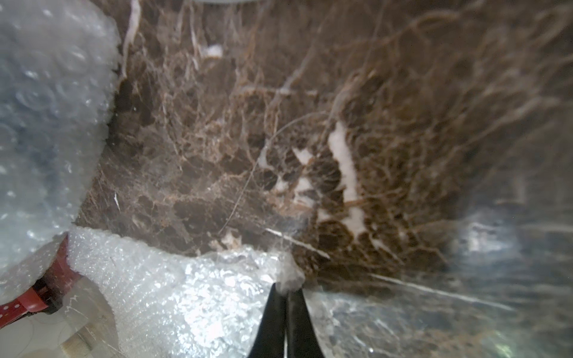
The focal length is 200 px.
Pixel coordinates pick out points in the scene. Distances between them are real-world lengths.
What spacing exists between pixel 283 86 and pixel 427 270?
7.5 centimetres

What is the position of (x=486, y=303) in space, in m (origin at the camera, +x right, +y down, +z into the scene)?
(0.063, 0.037, 0.063)

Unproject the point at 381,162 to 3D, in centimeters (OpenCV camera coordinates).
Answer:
(3.0, -0.5, 6.2)

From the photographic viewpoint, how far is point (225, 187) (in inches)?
3.79

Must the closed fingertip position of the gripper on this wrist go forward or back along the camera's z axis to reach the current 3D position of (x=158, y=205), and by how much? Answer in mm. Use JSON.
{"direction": "forward", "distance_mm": 34}

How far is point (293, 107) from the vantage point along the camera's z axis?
2.69 inches

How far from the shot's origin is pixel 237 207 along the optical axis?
9.8 cm

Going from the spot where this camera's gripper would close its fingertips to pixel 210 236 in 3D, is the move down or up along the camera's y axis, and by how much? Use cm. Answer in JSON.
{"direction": "up", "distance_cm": 2.0}

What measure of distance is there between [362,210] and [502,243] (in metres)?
0.04

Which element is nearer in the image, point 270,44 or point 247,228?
point 270,44

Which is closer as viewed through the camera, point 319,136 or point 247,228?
point 319,136

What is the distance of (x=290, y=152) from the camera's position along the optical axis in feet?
0.24

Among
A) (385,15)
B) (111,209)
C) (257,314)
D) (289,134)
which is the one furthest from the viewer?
(111,209)

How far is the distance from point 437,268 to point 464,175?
1.20 inches

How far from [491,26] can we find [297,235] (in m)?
0.08

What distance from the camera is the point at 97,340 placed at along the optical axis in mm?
428

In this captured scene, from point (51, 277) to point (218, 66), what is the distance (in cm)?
59.6

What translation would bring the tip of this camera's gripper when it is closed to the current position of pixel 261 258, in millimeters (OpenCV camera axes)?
(-13, -12, 7)

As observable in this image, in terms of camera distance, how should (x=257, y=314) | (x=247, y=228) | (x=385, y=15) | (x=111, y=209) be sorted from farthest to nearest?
(x=111, y=209) > (x=257, y=314) > (x=247, y=228) > (x=385, y=15)

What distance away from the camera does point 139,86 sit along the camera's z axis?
0.10 meters

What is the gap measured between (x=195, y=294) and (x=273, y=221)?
10.5 cm

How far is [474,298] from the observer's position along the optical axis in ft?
0.21

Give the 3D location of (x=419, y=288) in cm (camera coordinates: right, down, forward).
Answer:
(4.7, 3.7, 7.1)

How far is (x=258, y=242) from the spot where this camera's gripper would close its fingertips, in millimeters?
25

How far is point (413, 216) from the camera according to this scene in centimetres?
6.4

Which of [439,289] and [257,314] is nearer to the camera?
[439,289]

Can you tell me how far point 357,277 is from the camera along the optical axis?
0.265ft
